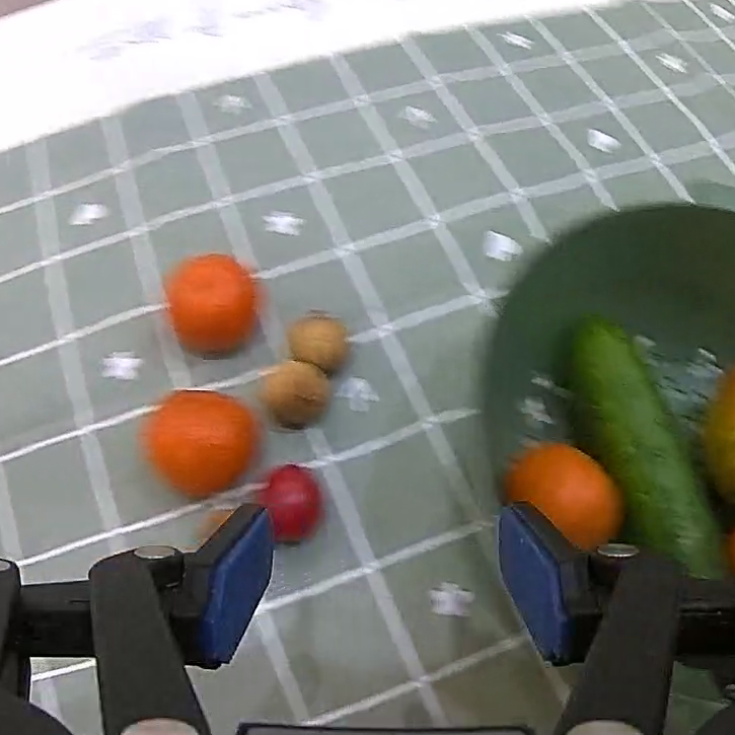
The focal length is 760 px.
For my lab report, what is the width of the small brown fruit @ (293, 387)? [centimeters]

The small brown fruit @ (293, 387): about 2.7 centimeters.

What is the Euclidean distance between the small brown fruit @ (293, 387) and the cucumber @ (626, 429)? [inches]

Somewhere around 5.2 inches.

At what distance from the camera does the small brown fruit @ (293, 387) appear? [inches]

Maybe 11.8 inches.

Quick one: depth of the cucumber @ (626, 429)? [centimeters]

Looks like 27.9 centimeters.

